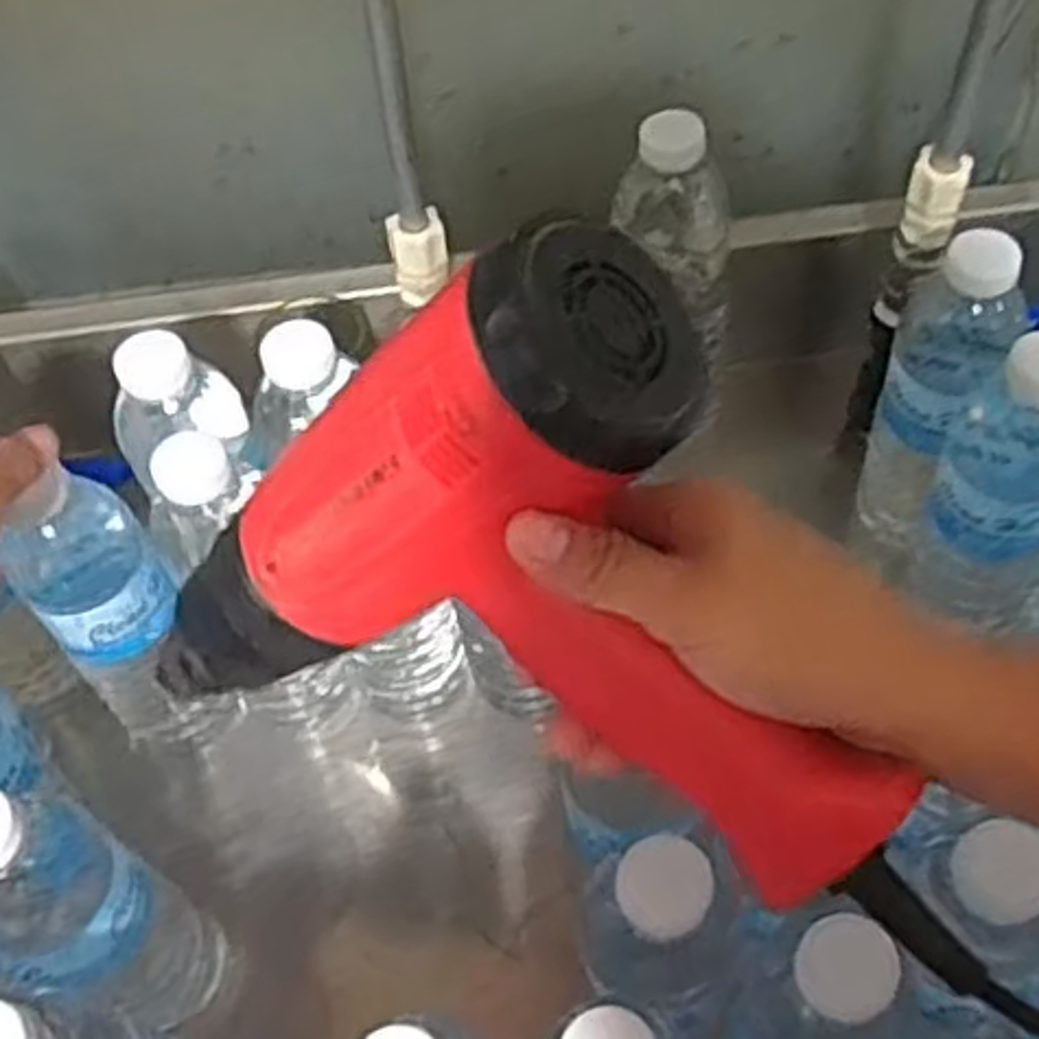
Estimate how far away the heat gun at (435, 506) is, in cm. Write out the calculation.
Edges: (217, 540), (918, 802)
Actual span ≈ 23.9 cm
Span in pixels = √((918 − 217)² + (802 − 540)²) = 748 px
Focal length ≈ 1230 px
Distance = focal length × actual span / span in pixels = 1230 × 23.9 / 748 = 39.3 cm
